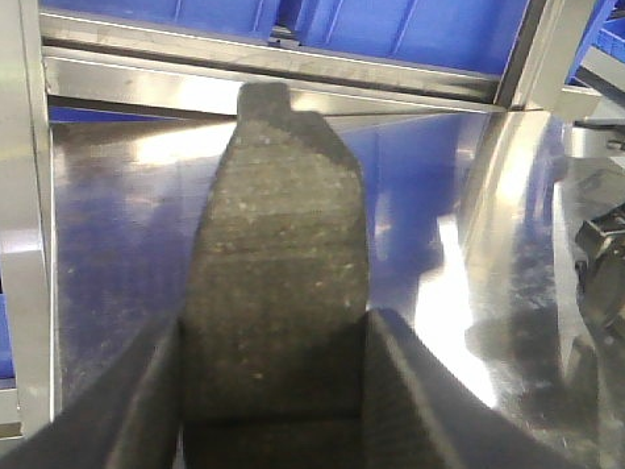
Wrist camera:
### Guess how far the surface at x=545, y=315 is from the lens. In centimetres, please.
52.4 centimetres

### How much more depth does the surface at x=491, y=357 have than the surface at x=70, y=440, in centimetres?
39.8 centimetres

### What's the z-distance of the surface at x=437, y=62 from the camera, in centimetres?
88.5 centimetres

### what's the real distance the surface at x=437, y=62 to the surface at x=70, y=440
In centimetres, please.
87.1 centimetres

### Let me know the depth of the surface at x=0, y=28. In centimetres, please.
56.3 centimetres

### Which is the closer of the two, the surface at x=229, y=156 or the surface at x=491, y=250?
The surface at x=229, y=156

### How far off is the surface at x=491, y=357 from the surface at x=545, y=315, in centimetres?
7.7 centimetres

